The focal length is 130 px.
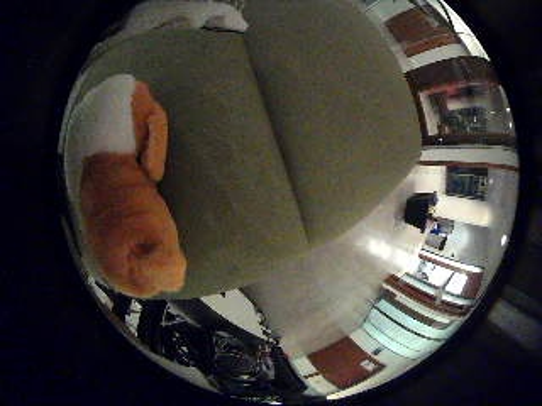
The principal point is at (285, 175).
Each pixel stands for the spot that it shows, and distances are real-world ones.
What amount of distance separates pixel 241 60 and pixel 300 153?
0.14 metres

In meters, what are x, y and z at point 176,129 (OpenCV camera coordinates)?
(-0.110, -0.042, 0.097)

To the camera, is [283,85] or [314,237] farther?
[314,237]

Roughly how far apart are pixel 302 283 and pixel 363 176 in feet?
3.02

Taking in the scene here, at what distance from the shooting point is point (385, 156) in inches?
8.36

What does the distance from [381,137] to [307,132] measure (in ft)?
0.56

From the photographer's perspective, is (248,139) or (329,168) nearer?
(248,139)

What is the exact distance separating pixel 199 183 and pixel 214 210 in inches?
1.24

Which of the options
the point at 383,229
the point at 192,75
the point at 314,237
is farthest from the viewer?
the point at 383,229

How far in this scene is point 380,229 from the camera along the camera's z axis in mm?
954

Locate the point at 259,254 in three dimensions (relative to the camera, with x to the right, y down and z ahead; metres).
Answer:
(-0.033, 0.101, 0.136)

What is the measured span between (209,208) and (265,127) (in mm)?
103

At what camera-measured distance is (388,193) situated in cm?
23.4

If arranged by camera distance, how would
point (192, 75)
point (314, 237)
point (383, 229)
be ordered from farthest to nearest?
point (383, 229)
point (314, 237)
point (192, 75)

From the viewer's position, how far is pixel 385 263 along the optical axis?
1.13m

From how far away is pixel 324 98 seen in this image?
0.502ft

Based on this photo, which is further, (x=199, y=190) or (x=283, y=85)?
(x=283, y=85)

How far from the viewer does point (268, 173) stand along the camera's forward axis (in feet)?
0.44

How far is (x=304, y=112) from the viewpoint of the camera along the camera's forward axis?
0.14 m

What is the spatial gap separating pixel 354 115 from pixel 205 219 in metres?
0.24

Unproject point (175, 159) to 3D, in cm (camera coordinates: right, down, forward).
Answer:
(-11.0, -1.2, 9.8)

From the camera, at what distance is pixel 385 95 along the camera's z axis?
0.21 metres

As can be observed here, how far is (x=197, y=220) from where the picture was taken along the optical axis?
0.11 m
